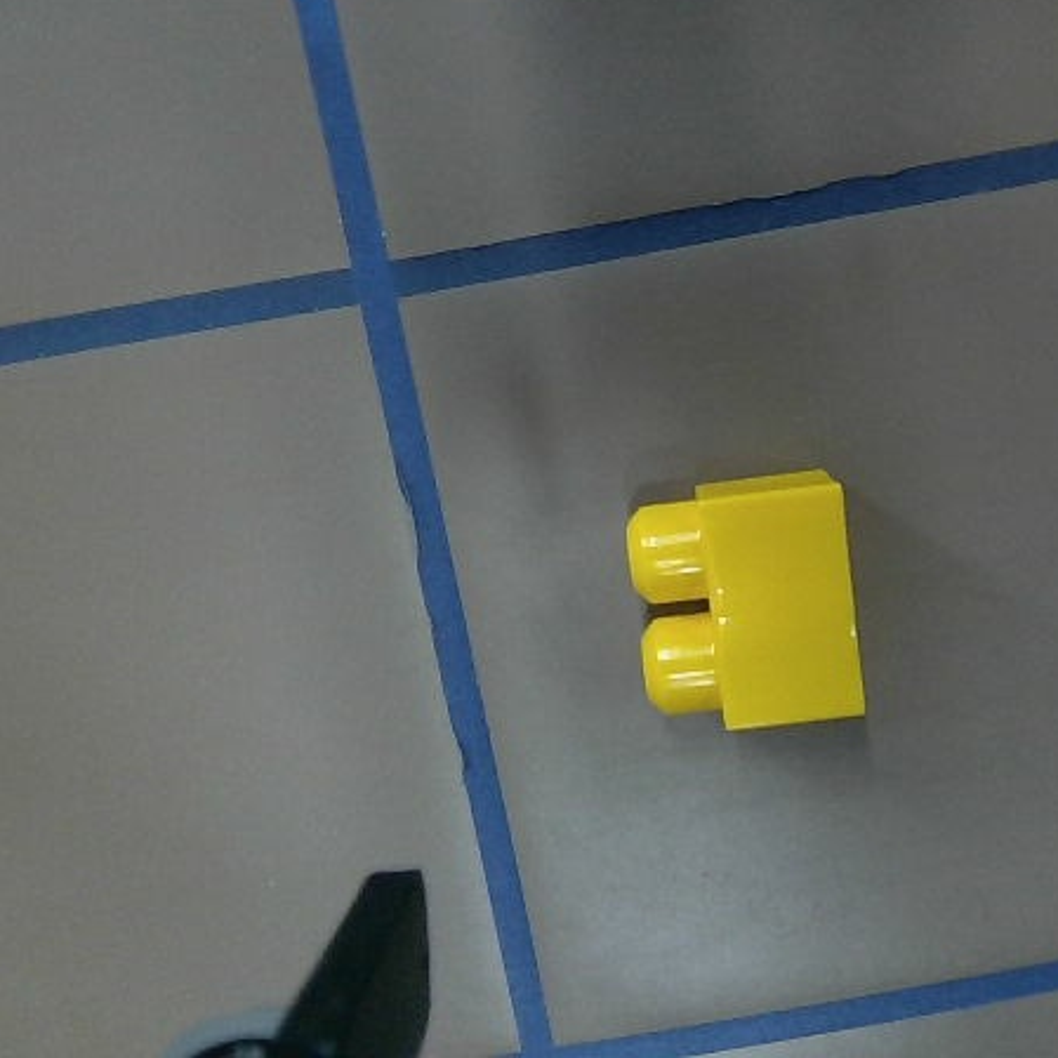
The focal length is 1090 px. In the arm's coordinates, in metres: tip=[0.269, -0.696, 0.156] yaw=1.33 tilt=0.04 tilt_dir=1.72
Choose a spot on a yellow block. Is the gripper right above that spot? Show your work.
Yellow block: pixel (757, 550)
Going straight down, the gripper lands at: (718, 669)
Error right in the image ≈ 0.011 m
Error up in the image ≈ 0.031 m
Image right, in the arm's axes = (cos(yaw), sin(yaw)) = (cos(1.33), sin(1.33)) = (0.238, 0.971)
Image up, in the arm's axes = (-sin(yaw), cos(yaw)) = (-0.971, 0.238)
Move = error right × image right + error up × image up = 0.011 × (0.238, 0.971) + 0.031 × (-0.971, 0.238) = (-0.027, 0.018) m
Target = tip + move = (0.269, -0.696) + (-0.027, 0.018) = (0.242, -0.678) m
Length of the move = √((-0.027)² + 0.018²) = 0.032 m
Lined up (within 0.02 m)? 0.032 ≥ 0.02, so no
